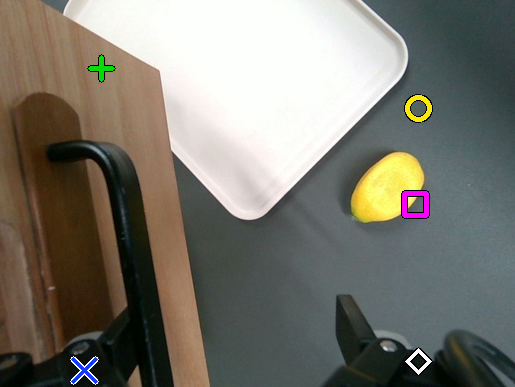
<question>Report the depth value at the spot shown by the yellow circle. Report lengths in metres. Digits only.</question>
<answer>0.334</answer>
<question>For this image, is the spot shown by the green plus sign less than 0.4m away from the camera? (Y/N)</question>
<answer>Y.</answer>
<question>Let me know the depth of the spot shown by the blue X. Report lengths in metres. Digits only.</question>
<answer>0.085</answer>
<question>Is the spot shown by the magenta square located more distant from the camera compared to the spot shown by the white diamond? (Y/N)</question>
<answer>Y.</answer>
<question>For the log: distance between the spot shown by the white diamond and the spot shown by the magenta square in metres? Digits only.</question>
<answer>0.282</answer>
